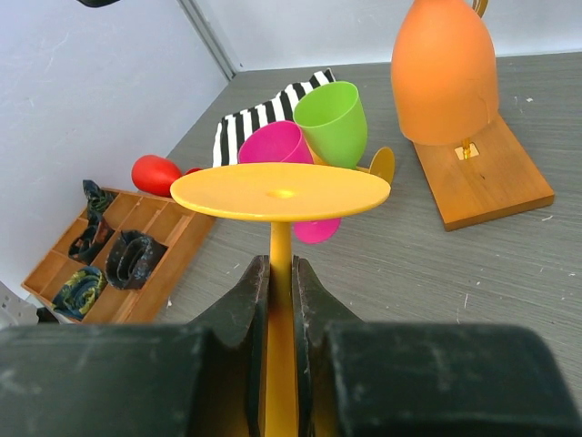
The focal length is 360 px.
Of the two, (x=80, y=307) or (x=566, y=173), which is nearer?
(x=566, y=173)

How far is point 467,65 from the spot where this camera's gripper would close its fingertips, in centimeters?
21.5

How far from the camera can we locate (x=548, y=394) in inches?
1.20

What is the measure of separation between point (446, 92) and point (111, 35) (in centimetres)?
77.4

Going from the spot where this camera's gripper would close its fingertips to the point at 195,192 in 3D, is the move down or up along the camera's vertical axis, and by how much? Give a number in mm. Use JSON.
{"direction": "up", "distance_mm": 28}

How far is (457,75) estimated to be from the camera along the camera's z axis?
0.847ft

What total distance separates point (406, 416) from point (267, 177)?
122mm

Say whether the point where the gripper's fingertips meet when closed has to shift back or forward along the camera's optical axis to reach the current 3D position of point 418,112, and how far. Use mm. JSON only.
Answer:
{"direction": "forward", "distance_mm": 141}

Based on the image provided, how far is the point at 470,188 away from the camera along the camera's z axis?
444 millimetres

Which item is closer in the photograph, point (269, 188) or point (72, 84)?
point (269, 188)

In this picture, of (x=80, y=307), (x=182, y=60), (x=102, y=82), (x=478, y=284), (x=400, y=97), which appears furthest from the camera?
(x=182, y=60)

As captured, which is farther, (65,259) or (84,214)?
(84,214)

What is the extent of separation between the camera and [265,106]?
78.7 centimetres

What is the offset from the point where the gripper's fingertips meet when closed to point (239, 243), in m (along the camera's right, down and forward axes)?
(-0.074, 0.017, 0.439)

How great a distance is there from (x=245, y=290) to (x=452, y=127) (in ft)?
0.84

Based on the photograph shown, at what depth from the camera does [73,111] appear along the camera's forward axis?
0.74 m

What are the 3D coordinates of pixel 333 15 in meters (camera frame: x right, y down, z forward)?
(0.095, -0.418, 0.718)

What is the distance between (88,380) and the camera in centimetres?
3.1

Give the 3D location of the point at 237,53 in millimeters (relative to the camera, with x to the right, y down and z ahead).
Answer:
(-130, -454, 953)

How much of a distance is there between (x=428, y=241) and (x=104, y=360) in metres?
0.46

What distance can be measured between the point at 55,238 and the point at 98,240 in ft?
0.63

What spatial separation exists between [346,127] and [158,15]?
0.68 m

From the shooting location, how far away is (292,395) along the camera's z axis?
0.400 feet

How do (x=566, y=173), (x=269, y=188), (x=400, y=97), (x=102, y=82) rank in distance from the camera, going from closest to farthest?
(x=269, y=188), (x=400, y=97), (x=566, y=173), (x=102, y=82)

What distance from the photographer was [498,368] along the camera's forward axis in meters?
0.03

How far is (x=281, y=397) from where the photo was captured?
122 millimetres

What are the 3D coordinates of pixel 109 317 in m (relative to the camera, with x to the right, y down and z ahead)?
(-0.290, 0.155, 0.582)
